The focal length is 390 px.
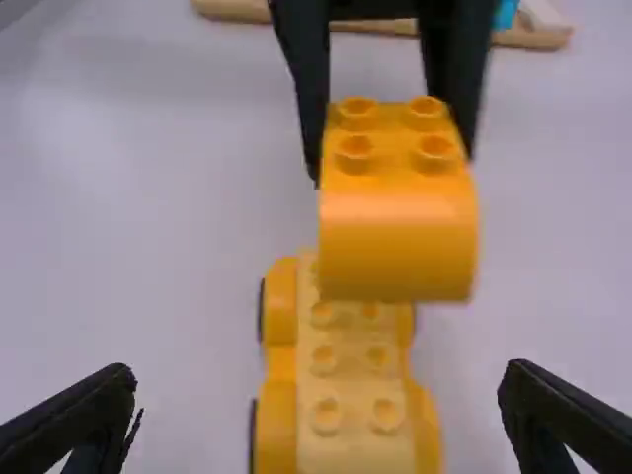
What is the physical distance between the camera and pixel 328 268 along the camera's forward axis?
0.08 metres

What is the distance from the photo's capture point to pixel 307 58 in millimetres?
92

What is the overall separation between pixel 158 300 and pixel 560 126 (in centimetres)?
30.0

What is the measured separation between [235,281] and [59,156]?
0.14m

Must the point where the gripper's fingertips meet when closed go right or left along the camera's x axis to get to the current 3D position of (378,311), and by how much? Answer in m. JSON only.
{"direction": "right", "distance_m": 0.020}

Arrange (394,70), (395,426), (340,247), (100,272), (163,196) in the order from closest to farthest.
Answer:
1. (340,247)
2. (395,426)
3. (100,272)
4. (163,196)
5. (394,70)

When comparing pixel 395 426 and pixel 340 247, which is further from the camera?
pixel 395 426

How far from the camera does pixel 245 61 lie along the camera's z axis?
1.039 feet

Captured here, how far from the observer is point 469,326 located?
175 mm

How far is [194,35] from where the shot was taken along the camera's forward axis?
1.120 ft

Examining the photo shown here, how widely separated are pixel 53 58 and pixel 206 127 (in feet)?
0.50

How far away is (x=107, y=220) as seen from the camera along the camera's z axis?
0.20 m

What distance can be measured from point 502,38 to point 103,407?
16.72 inches

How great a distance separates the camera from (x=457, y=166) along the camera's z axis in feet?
0.27

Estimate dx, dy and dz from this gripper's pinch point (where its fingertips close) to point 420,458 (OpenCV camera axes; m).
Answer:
(0.028, 0.026, 0.013)

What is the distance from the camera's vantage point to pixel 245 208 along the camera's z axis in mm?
211

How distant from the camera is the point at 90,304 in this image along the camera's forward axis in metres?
0.17

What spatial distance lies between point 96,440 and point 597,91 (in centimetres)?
41.5

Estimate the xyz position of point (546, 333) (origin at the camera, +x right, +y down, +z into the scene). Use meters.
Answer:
(0.105, 0.042, 0.175)

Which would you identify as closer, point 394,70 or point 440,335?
point 440,335

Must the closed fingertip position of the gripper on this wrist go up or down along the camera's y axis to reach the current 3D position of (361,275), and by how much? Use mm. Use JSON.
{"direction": "up", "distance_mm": 28}

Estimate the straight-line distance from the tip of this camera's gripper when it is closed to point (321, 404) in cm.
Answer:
1.9

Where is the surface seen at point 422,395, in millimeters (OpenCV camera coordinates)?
(33, 48, 121)

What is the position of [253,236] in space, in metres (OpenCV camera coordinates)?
(-0.033, -0.003, 0.199)

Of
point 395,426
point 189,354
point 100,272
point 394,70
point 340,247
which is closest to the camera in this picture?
point 340,247

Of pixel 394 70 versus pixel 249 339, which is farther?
pixel 394 70

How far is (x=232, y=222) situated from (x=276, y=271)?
66 mm
